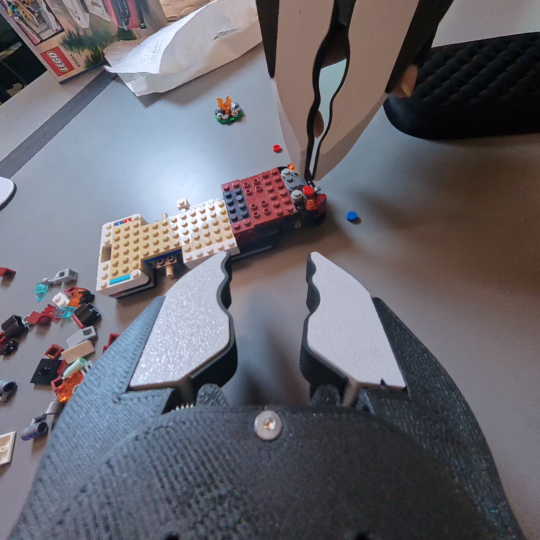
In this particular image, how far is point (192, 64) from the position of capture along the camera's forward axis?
0.31 m

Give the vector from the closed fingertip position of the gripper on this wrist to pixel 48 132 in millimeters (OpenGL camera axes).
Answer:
(-312, 186, -176)

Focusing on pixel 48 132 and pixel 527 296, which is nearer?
pixel 527 296

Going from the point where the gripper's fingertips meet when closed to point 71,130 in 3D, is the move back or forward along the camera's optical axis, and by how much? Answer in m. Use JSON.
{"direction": "forward", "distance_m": 0.168}

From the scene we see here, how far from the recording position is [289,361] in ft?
0.46

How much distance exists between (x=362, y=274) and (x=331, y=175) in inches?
3.95

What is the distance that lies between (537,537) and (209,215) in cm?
24.0

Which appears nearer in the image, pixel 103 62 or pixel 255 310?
pixel 255 310

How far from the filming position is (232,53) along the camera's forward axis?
33.0 centimetres

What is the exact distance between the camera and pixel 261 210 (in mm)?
166

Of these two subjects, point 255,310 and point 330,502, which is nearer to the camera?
point 330,502

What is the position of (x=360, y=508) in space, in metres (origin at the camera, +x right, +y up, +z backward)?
(0.016, -0.041, -0.039)

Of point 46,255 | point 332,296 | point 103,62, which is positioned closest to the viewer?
point 332,296

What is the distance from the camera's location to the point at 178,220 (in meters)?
0.18

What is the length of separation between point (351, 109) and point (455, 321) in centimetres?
13.7

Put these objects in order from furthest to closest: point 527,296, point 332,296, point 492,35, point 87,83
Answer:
point 87,83, point 492,35, point 527,296, point 332,296

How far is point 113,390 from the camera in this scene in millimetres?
60

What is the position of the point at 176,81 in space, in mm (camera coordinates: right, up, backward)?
(-128, 259, -311)

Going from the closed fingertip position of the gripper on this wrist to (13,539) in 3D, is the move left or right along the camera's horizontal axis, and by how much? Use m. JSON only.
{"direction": "left", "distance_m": 0.042}

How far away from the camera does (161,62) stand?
0.906 feet

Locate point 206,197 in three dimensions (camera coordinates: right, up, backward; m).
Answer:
(-0.061, 0.070, -0.217)

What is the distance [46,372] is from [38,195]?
212mm

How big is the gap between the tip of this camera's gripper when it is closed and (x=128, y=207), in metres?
0.17

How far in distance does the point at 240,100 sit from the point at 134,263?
0.804 ft

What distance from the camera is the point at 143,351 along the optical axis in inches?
2.74

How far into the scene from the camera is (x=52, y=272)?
0.661 feet

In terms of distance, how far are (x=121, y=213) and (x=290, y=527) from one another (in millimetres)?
258
